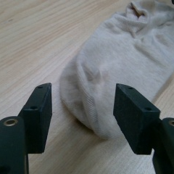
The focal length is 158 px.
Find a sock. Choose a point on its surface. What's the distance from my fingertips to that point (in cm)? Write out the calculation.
Where the fingertips would meet: at (81, 97), depth ~ 11.4 cm
Sock: at (128, 61), depth ~ 16.0 cm
Forward = object depth - fingertip depth = 16.0 - 11.4 = 4.6 cm
Right of the fingertips ~ 5.1 cm
Down from the fingertips ~ -3.3 cm
Total distance = sqrt(forward**2 + right**2 + down**2) = sqrt(4.6**2 + 5.1**2 + (-3.3)**2) = 7.6 cm
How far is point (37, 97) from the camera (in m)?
0.084
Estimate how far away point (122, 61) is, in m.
0.160
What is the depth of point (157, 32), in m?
0.186
